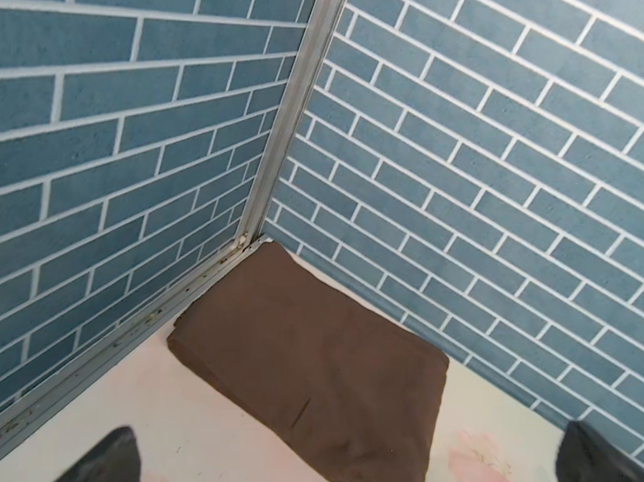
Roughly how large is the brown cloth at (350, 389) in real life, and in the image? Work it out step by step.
Real size: about 31.6 cm
Edges: (217, 282), (428, 451)
Size in pixels = sqrt((428 - 217)^2 + (451 - 282)^2) = 270 px
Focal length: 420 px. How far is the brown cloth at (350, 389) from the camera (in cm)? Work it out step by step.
Depth = focal length * real size / size in pixels = 420 * 31.6 / 270 = 49.2 cm
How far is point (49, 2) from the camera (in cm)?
26.4
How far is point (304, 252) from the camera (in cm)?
75.3
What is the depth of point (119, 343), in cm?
51.3
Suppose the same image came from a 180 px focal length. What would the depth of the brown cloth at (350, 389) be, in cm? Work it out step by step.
Depth = focal length * real size / size in pixels = 180 * 31.6 / 270 = 21.1 cm
